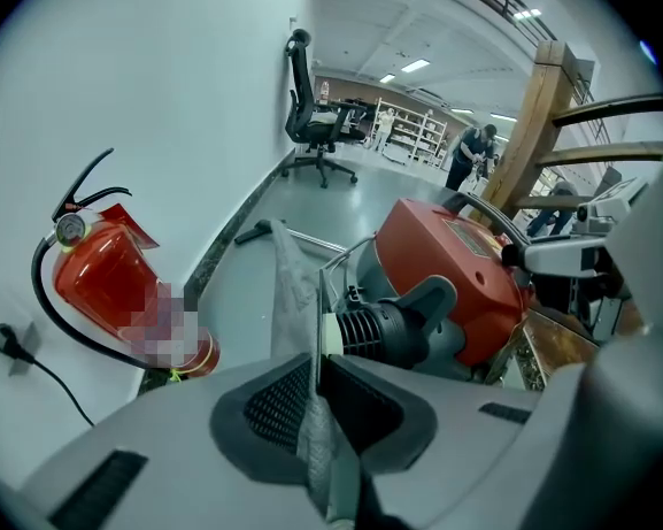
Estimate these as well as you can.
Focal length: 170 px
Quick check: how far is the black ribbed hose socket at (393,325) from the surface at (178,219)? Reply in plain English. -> ~54.0 cm
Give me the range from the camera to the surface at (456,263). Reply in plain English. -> Somewhere near 11.8 cm.
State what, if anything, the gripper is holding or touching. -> A thin greyish strip runs between the two black textured pads at the bottom, but it isn't clear whether it is being gripped.
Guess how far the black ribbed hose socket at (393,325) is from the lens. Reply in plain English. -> 12.1 cm, roughly.
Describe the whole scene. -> This is a wide-angle view of a bright indoor workspace with white walls and a grey floor. A red fire extinguisher is by the wall on the left, a red machine with a black ribbed part is in the middle, and a wooden frame is on the right. Further back are a black office chair, white shelving and people.
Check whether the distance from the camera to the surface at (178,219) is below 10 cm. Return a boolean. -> false
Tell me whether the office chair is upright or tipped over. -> The office chair is upright on its base.
